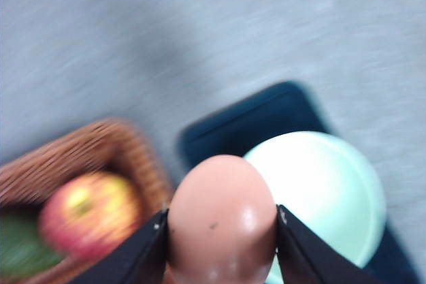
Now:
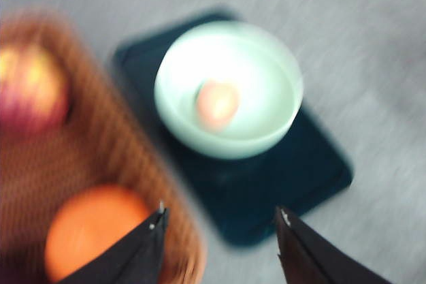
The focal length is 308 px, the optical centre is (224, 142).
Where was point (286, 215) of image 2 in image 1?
on the gripper
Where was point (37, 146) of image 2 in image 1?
hidden
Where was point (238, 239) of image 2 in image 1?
out of view
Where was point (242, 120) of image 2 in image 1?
hidden
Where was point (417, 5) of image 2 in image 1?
out of view
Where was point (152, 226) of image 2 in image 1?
on the gripper
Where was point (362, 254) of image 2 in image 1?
out of view
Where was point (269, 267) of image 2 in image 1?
out of view
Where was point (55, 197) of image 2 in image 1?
out of view
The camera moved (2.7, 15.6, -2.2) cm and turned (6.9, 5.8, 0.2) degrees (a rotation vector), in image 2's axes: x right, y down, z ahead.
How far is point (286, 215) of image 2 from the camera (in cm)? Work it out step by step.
Same point in image 1: it moves with the camera, so can't triangulate
Depth by eye ~ 11.7 cm
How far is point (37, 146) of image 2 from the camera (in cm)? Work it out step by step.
Same point in image 1: hidden, so can't triangulate
Depth by eye ~ 29.4 cm
